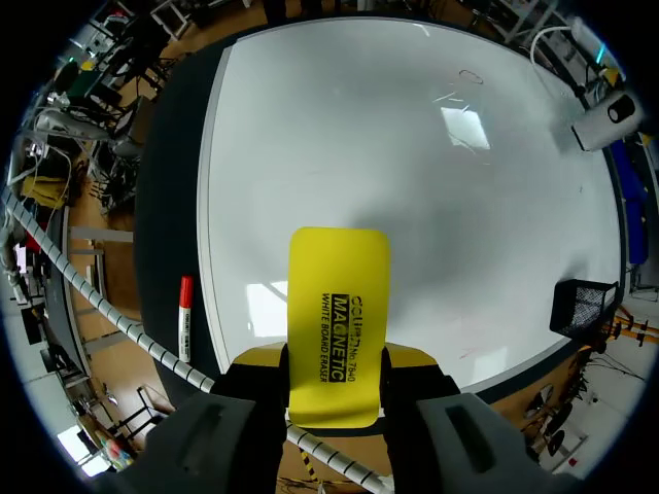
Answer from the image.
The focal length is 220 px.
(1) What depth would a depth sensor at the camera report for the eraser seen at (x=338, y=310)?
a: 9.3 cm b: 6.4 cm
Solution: a: 9.3 cm
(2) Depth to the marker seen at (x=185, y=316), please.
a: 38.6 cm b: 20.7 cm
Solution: b: 20.7 cm
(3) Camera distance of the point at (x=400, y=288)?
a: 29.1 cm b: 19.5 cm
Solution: b: 19.5 cm
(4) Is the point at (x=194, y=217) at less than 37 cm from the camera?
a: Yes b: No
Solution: a: Yes
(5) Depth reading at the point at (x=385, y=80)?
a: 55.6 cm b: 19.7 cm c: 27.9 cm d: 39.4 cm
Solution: b: 19.7 cm
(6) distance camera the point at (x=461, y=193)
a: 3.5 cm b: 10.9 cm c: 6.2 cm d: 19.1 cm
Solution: d: 19.1 cm
